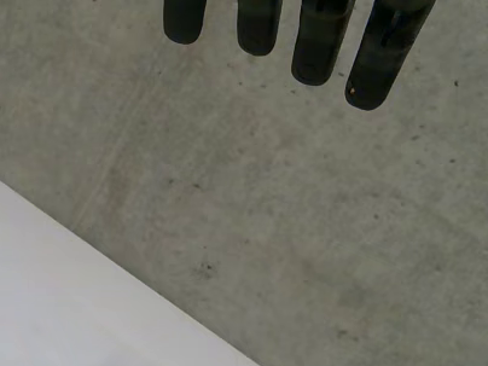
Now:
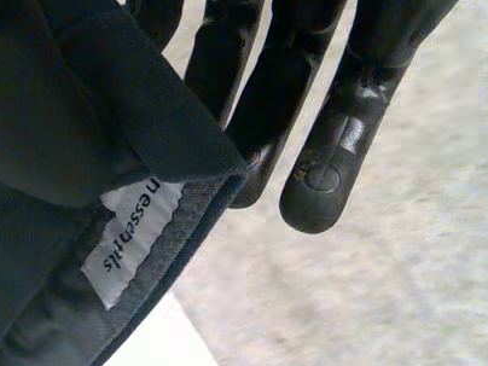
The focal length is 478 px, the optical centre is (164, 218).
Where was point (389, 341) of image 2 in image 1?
[449, 286]
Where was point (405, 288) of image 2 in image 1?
[439, 228]
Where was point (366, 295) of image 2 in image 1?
[405, 251]
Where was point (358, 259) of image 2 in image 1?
[380, 220]
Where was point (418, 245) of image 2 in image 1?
[432, 182]
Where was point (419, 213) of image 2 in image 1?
[418, 151]
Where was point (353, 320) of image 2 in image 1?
[404, 281]
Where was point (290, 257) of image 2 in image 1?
[315, 246]
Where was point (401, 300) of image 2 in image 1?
[441, 241]
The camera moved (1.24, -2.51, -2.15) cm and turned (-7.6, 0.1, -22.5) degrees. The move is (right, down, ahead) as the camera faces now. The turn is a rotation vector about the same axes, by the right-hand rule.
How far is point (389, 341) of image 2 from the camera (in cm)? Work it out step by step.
Match in image 1: (449, 286)
Lens distortion: small
Corrected for the turn = (449, 286) rotated by (7.6, -0.1, 22.5) degrees = (407, 324)
Disparity in x = 407 − 389 = 18 px
Pixels from centre = 407 − 164 = 243 px
Depth = (focal length × move right − pixels from centre × move ahead) ÷ disparity = (478 × 1.24 − 243 × (-2.15)) ÷ 18 = (592.72 − (-522.45)) ÷ 18 = 1115.17 ÷ 18 = 62.0 cm
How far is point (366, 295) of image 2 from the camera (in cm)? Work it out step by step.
Match in image 1: (405, 251)
Lens distortion: small
Corrected for the turn = (405, 251) rotated by (7.6, -0.1, 22.5) degrees = (382, 278)
Disparity in y = 278 − 295 = -17 px
Pixels from centre = 278 − 218 = 60 px
Depth = (focal length × move down − pixels from centre × move ahead) ÷ disparity = (478 × (-2.51) − 60 × (-2.15)) ÷ (-17) = (-1199.78 − (-129)) ÷ (-17) = -1070.78 ÷ (-17) = 63.0 cm
